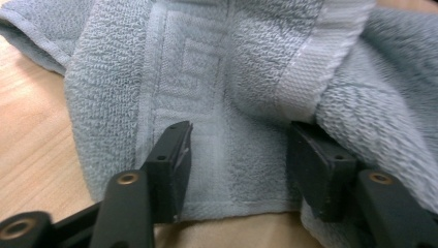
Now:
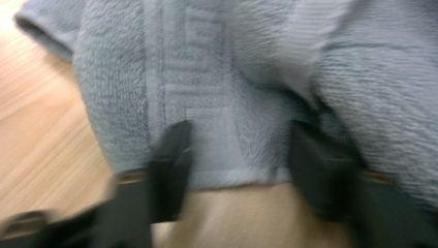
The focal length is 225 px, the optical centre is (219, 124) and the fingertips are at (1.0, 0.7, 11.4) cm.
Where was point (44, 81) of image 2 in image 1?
[17, 84]
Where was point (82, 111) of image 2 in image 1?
[59, 122]
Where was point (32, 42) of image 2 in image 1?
[3, 41]
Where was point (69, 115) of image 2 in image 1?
[45, 125]
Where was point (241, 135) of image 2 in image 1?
[228, 165]
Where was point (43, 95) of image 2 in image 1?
[16, 99]
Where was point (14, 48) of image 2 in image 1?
out of view
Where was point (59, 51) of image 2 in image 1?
[37, 56]
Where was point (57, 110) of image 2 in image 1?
[31, 117]
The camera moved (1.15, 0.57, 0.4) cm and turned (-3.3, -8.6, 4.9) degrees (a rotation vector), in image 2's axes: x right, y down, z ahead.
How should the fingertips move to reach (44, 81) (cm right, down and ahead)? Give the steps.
Match in image 1: (17, 84)
Lens distortion: small
With the camera's turn undone = (17, 84) rotated by (3.3, 8.6, -4.9) degrees = (67, 90)
Disparity in x = 67 - 44 = 23 px
Pixels from centre = 67 - 219 = -152 px
Depth = (focal length * move right - pixels from centre * move ahead) / disparity = (225 * 1.15 - (-152) * 0.4) / 23 = (258.75 - (-60.8)) / 23 = 319.55 / 23 = 13.9 cm
Right of the camera = (x - centre x) * depth / focal length = (44 - 219) * 13.9 / 225 = -10.8 cm
Down from the camera = (y - centre y) * depth / focal length = (81 - 124) * 13.9 / 225 = -2.7 cm
From the fingertips = (right, down, depth) - fingertips = (-10.8, -2.7, 13.9) - (1.0, 0.7, 11.4) = (-11.8, -3.4, 2.5) cm
Would closing now pinch that exact spot? no
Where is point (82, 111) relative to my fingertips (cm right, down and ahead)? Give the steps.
Match in image 1: (59, 122)
Lens distortion: small
With the camera's turn undone = (59, 122) rotated by (3.3, 8.6, -4.9) degrees = (105, 121)
Disparity in x = 105 - 82 = 23 px
Pixels from centre = 105 - 219 = -114 px
Depth = (focal length * move right - pixels from centre * move ahead) / disparity = (225 * 1.15 - (-114) * 0.4) / 23 = (258.75 - (-45.6)) / 23 = 304.35 / 23 = 13.2 cm
Right of the camera = (x - centre x) * depth / focal length = (82 - 219) * 13.2 / 225 = -8.0 cm
Down from the camera = (y - centre y) * depth / focal length = (111 - 124) * 13.2 / 225 = -0.8 cm
From the fingertips = (right, down, depth) - fingertips = (-8.0, -0.8, 13.2) - (1.0, 0.7, 11.4) = (-9.0, -1.5, 1.8) cm
Would closing now pinch that exact spot? no
